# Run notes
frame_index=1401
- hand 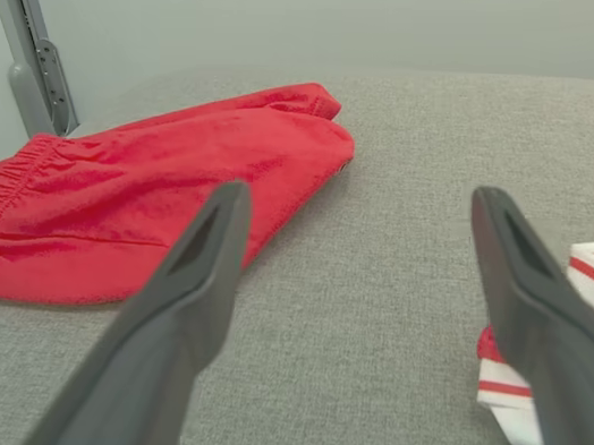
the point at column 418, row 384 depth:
23.0 cm
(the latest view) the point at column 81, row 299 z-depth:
27.0 cm
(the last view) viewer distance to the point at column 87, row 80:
97.8 cm
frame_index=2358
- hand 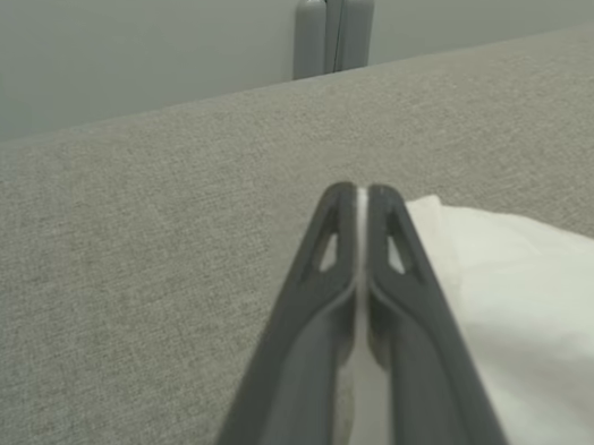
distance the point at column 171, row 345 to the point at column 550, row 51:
32.3 cm
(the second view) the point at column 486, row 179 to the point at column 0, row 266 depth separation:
4.2 cm
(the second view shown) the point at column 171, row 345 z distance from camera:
20.2 cm
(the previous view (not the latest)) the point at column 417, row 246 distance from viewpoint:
28.7 cm
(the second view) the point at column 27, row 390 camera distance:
19.1 cm
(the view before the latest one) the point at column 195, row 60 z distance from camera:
90.9 cm
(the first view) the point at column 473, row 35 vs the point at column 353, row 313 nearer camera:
the point at column 353, row 313
